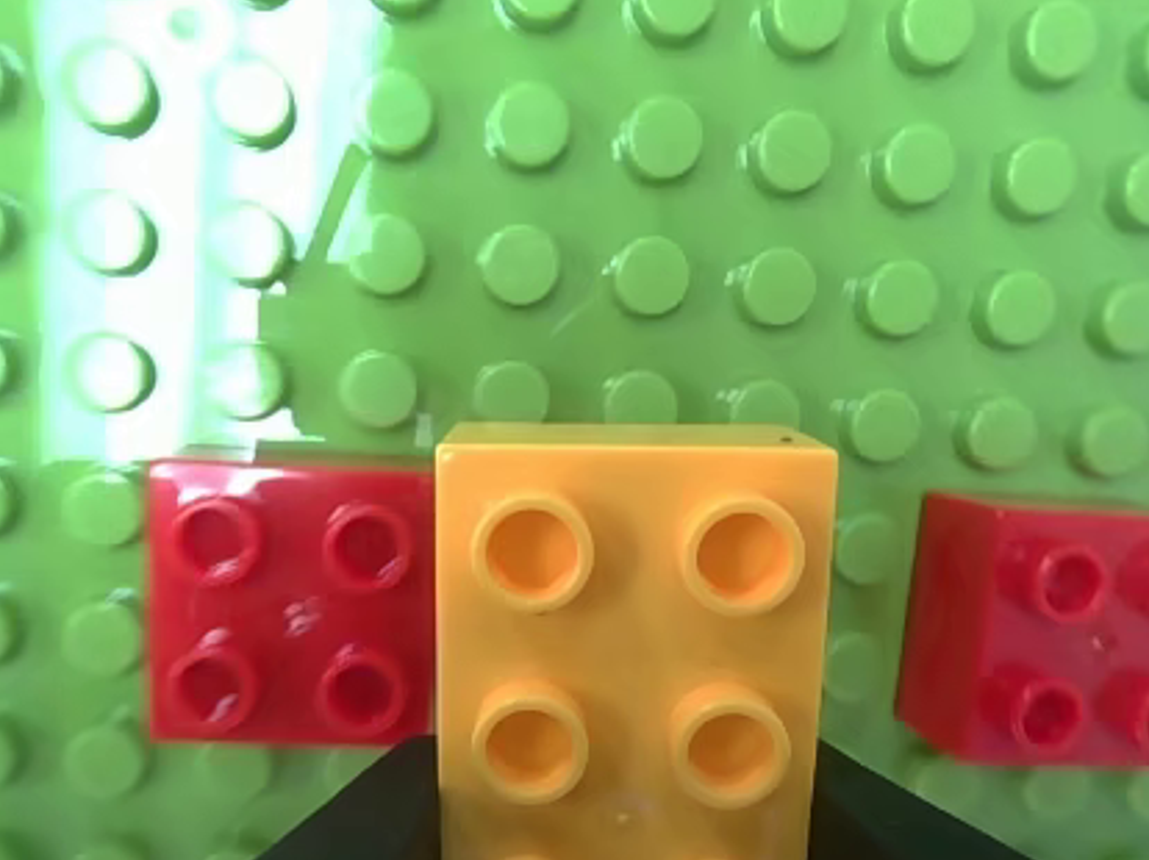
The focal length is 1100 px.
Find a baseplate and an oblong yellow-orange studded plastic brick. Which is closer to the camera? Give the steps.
Baseplate: at (1014, 212), depth ≈ 13.9 cm
Oblong yellow-orange studded plastic brick: at (631, 572), depth ≈ 9.1 cm
Depths: 9.1 < 13.9
Answer: oblong yellow-orange studded plastic brick
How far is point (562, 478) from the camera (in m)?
0.090
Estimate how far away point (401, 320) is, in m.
0.136
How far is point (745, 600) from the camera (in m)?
0.090
